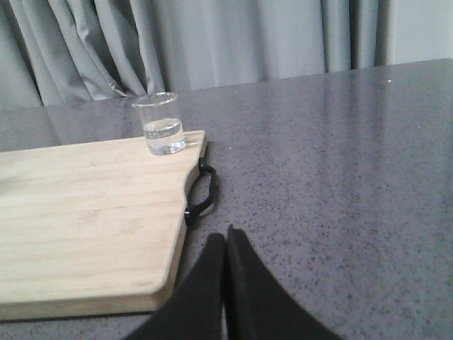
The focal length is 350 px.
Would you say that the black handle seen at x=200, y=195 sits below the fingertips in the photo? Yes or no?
No
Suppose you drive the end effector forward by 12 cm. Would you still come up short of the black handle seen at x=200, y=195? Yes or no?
Yes
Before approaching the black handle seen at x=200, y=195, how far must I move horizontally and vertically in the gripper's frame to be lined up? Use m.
0.026 m left, 0.079 m down
